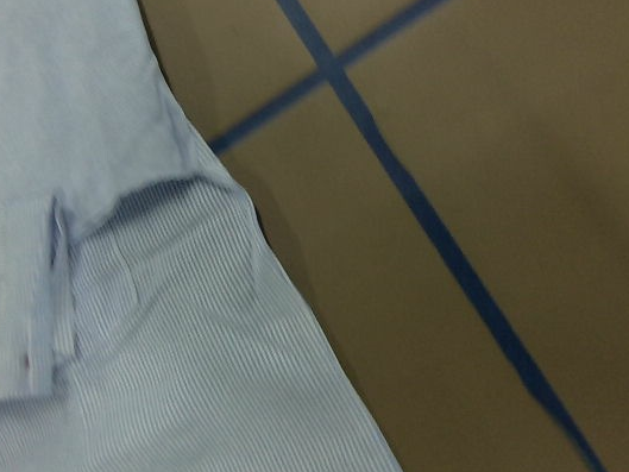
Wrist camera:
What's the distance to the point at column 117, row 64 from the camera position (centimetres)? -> about 31 centimeters
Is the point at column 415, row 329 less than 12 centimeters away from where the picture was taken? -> nope
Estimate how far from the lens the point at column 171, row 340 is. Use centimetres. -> about 30 centimeters
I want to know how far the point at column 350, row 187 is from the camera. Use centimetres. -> about 28 centimeters
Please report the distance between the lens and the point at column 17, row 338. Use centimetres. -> about 31 centimeters
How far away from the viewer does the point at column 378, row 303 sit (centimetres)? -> about 27 centimeters
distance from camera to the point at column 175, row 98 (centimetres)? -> about 31 centimeters
